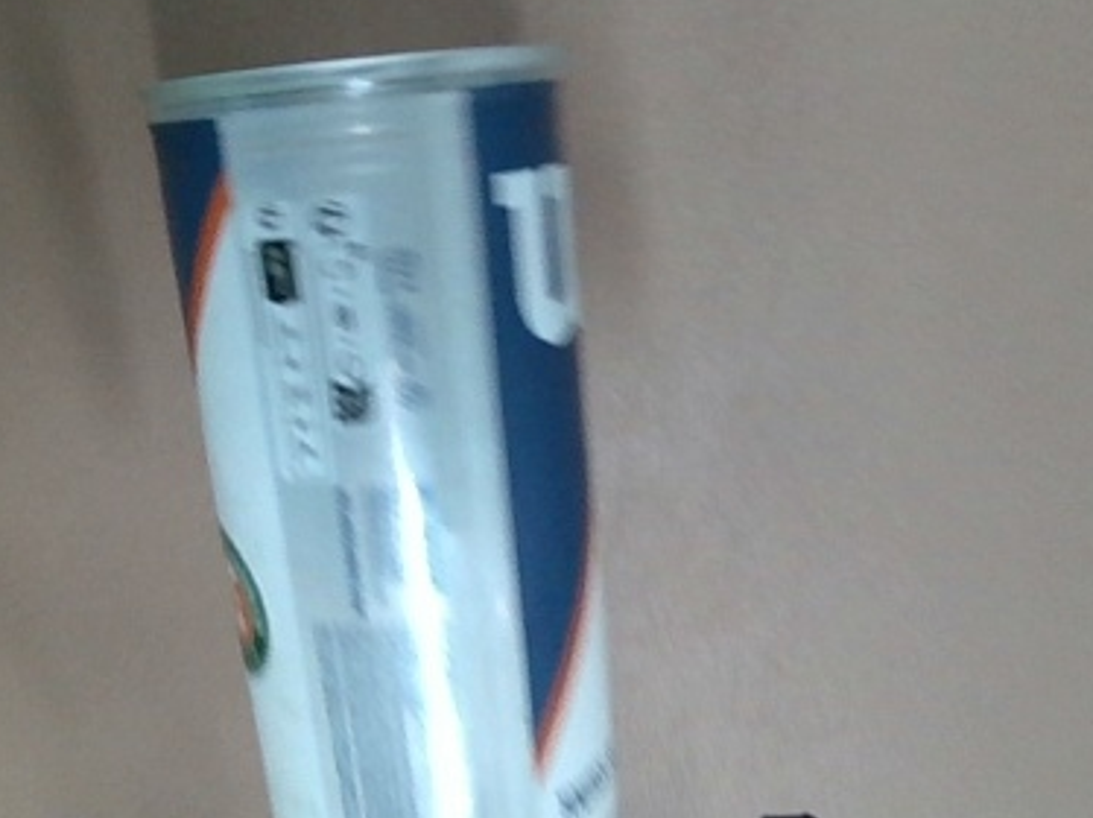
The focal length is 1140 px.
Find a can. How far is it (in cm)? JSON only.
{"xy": [369, 214], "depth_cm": 16.2}
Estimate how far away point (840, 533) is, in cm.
27.4
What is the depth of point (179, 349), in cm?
25.8
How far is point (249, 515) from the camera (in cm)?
17.7
